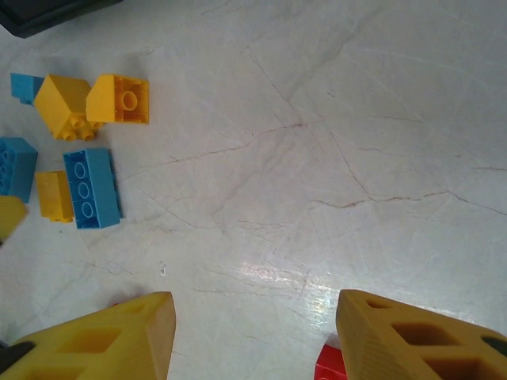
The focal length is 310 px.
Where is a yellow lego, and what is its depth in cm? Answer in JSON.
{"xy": [116, 99], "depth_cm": 20.9}
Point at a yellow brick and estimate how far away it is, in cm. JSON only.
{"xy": [60, 99], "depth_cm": 23.0}
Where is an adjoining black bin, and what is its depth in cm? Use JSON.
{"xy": [25, 17], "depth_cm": 23.4}
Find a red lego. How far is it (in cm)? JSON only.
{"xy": [329, 366], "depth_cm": 17.6}
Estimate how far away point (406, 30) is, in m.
0.15
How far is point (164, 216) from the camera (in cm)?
24.1
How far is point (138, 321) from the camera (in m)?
0.07
